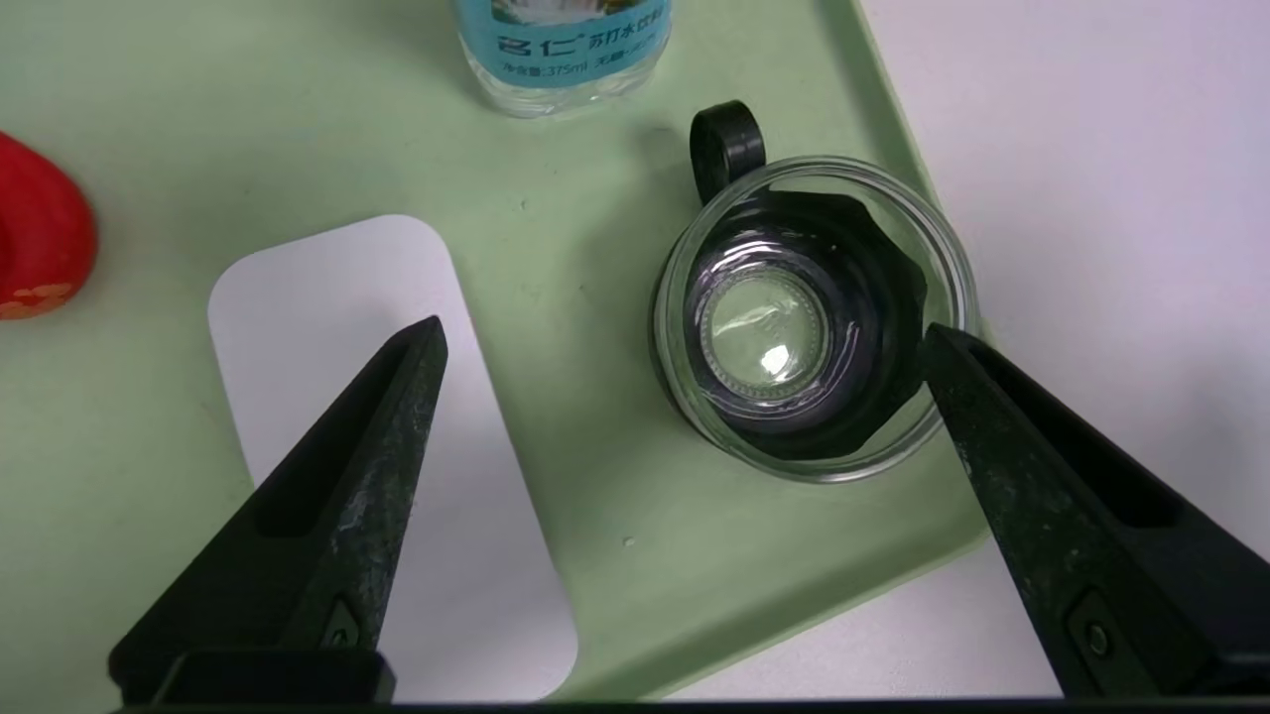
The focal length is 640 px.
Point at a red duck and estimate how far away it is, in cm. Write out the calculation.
Pixel: (39, 243)
Opposite edges: (48, 160), (48, 311)
Size in the image = 311 - 160 = 151 px
Actual size ≈ 3.9 cm
Depth = focal length * actual size / size in the image = 640 * 3.9 / 151 = 16.5 cm
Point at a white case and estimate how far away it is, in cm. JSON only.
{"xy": [466, 530], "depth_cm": 15.5}
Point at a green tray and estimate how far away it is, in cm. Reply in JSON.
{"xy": [595, 199], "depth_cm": 19.3}
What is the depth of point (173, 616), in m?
0.065
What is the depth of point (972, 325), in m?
0.156
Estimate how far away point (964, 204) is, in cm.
21.0
